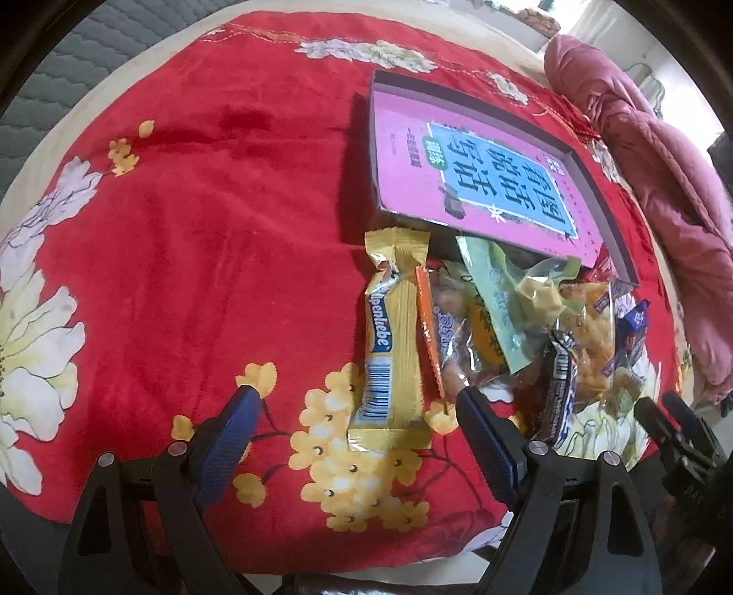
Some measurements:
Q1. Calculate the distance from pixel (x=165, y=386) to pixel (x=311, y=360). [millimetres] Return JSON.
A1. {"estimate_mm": 75}

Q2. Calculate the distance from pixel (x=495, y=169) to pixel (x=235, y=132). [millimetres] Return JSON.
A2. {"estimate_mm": 240}

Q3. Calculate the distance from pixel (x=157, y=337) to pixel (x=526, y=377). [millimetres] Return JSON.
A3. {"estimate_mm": 211}

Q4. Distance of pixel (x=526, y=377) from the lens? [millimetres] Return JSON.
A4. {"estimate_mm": 152}

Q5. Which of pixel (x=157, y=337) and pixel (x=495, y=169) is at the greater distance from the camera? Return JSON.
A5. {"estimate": "pixel (x=495, y=169)"}

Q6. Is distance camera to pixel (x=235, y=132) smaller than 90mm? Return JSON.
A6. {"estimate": false}

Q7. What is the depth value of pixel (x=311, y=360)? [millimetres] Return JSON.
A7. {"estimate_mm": 131}

